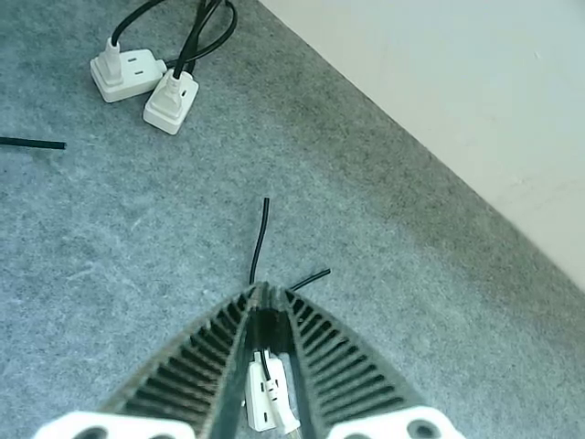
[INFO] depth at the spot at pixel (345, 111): 432mm
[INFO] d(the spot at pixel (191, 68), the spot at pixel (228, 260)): 179mm
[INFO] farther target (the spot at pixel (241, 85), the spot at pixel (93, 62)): The spot at pixel (241, 85)
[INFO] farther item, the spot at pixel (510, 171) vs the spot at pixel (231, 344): The spot at pixel (510, 171)
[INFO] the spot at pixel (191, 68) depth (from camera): 377mm
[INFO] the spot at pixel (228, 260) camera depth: 348mm
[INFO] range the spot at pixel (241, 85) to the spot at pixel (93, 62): 126mm
